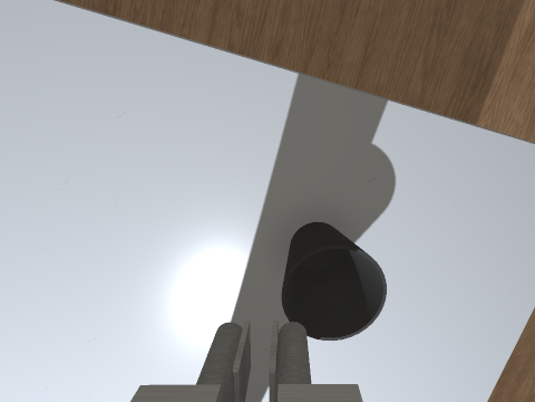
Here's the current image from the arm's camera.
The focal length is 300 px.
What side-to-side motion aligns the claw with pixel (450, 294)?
21.5 cm right

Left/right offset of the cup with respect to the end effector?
5.7 cm right

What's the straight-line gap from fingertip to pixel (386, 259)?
around 27.9 cm

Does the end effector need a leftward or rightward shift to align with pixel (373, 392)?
right

